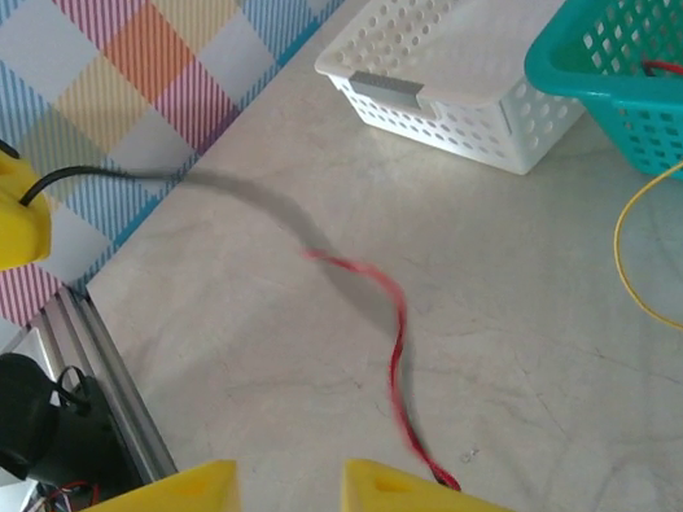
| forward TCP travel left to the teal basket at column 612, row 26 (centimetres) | 26.0 |
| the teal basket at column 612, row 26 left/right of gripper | right |
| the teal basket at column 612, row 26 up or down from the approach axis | up |
